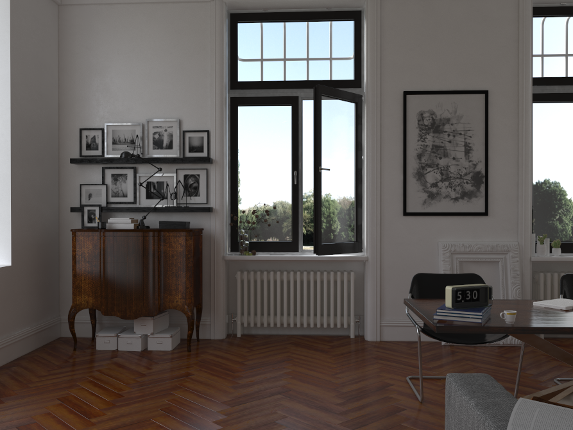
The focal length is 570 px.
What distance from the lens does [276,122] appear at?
6.42 m

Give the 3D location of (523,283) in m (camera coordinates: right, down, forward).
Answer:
(2.48, 0.72, 6.01)

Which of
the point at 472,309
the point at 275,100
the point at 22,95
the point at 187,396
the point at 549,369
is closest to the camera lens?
the point at 472,309

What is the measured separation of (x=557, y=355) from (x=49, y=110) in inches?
207

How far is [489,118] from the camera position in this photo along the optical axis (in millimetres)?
6057

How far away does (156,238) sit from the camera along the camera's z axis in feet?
18.0

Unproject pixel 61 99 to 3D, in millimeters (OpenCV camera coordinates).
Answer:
(-2471, -1267, 6225)

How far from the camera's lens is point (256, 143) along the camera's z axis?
21.1ft

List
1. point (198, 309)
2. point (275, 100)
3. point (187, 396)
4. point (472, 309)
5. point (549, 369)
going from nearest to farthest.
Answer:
point (472, 309) < point (187, 396) < point (549, 369) < point (198, 309) < point (275, 100)

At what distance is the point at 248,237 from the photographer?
6.23 meters

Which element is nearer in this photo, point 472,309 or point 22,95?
point 472,309

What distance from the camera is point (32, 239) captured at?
5.62 m

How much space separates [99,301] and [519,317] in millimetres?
3913

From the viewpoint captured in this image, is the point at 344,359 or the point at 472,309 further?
the point at 344,359

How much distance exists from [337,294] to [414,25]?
2986mm

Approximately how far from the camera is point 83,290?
5564 millimetres

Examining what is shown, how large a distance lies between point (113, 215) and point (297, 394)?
3.08 m

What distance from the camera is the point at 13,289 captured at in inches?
207

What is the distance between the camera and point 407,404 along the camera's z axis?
4036 mm

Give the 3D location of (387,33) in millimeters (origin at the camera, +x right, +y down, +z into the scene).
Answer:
(1072, -1929, 6097)

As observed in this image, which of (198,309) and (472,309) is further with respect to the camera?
(198,309)

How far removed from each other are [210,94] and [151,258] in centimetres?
192

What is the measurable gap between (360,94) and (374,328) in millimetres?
2554
